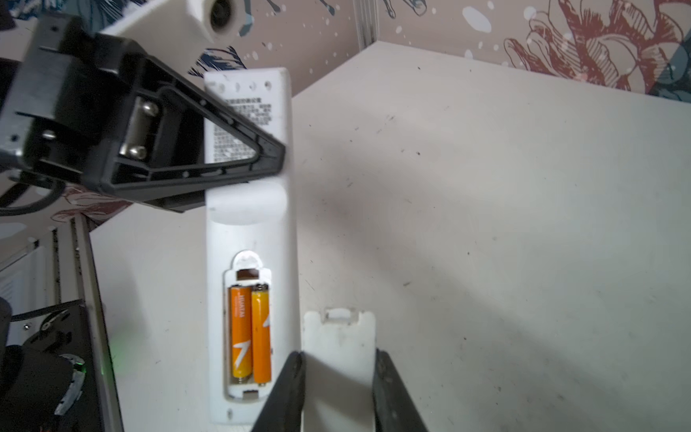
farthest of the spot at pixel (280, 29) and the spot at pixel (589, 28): The spot at pixel (280, 29)
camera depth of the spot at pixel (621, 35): 386 mm
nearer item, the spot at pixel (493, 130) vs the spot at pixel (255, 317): The spot at pixel (255, 317)
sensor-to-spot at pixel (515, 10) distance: 455 mm
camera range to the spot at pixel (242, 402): 132 mm
